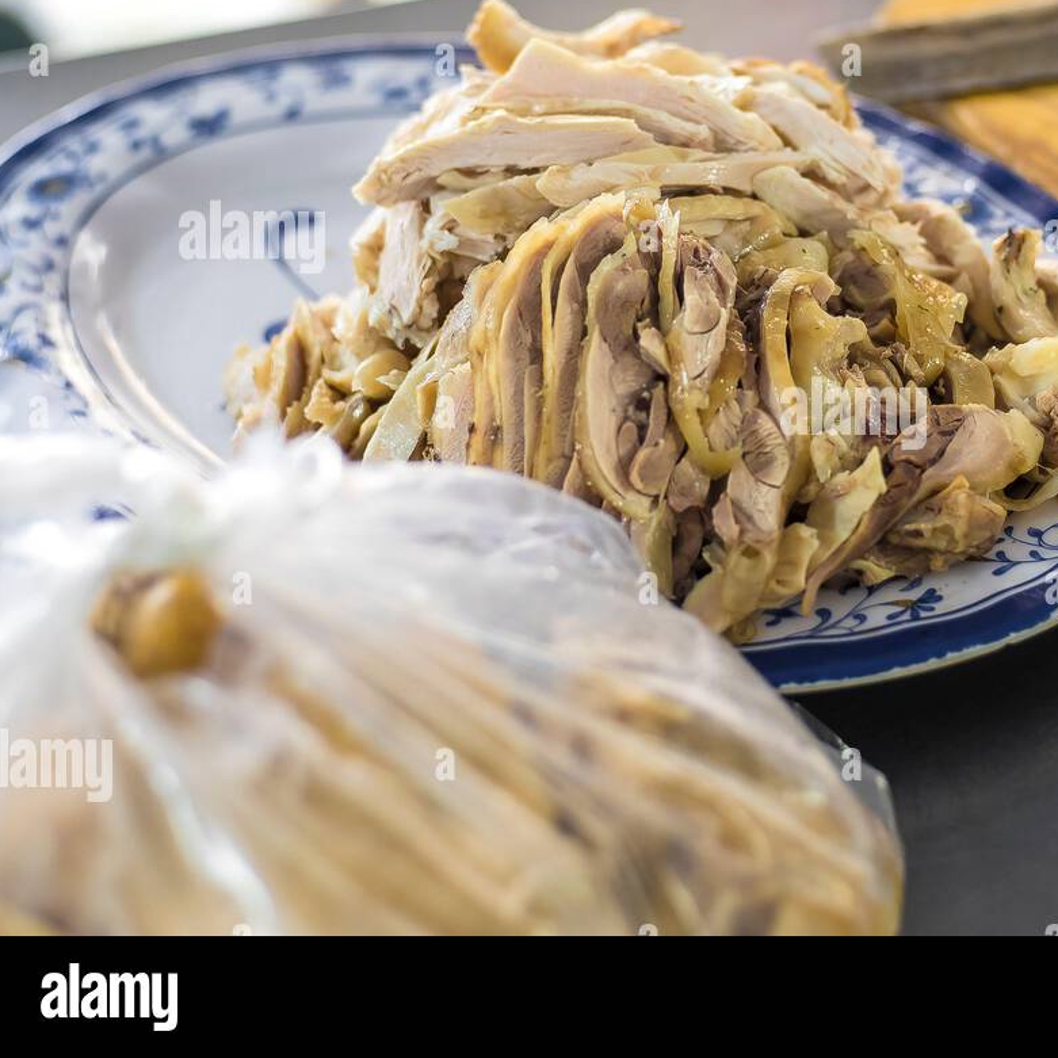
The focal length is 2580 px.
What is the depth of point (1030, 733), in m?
0.593
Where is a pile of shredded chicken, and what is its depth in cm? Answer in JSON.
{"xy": [692, 320], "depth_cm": 59.6}
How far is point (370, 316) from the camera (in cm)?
64.3
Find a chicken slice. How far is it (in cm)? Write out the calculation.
Pixel: (496, 149)
Opposite edges: (352, 188), (644, 132)
Span in the image = sqrt((644 - 352)^2 + (188 - 132)^2) = 297 px
Actual span: about 7.2 cm
Distance from the camera = focal length * actual span / span in the image = 2580 * 7.2 / 297 = 62.5 cm
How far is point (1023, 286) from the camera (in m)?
0.670
